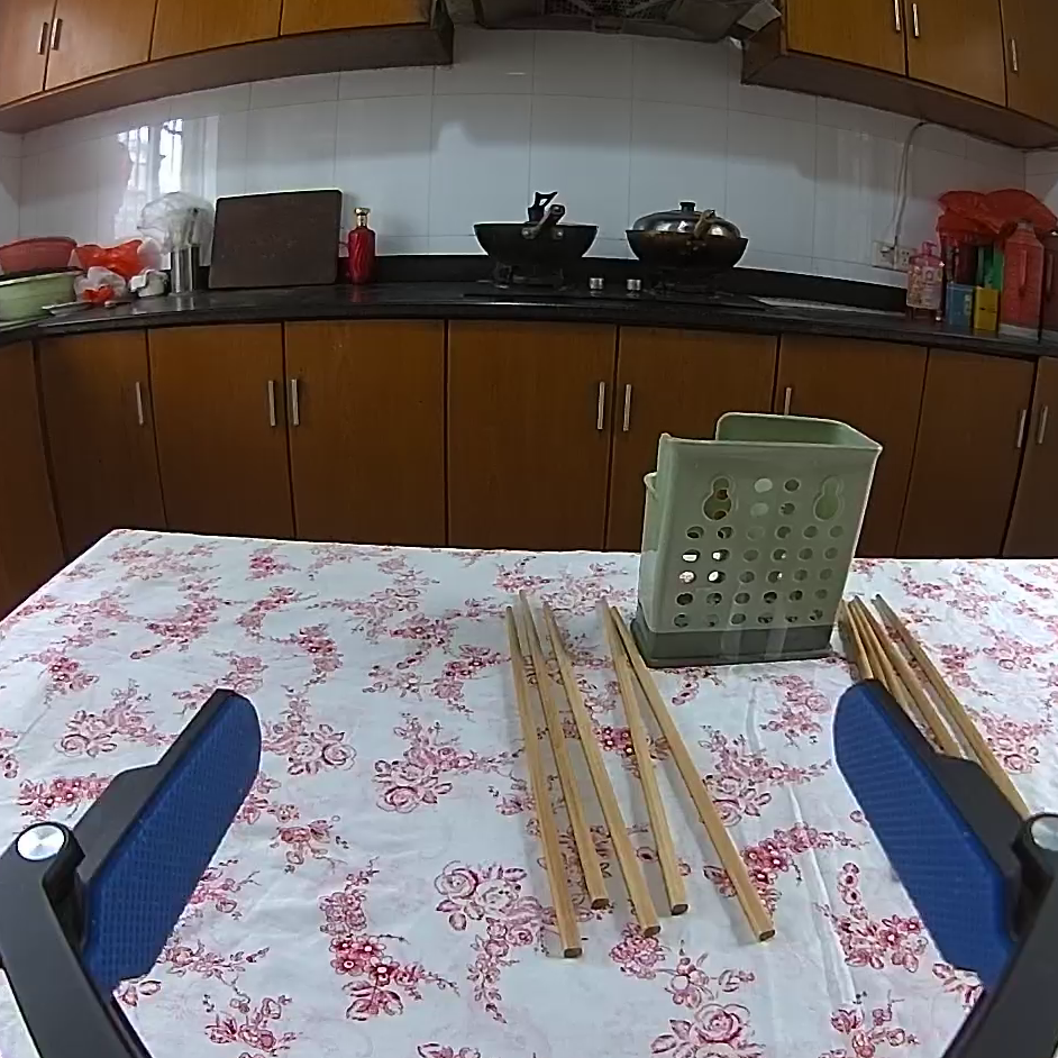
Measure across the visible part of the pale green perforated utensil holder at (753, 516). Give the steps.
Actual size ≈ 15.7 cm
Edge pixels: (744, 662), (767, 415)
Apparent size = sqrt((767 - 744)^2 + (662 - 415)^2) = 248 px
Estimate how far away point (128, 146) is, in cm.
182.5
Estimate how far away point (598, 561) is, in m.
0.54
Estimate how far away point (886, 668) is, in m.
0.40
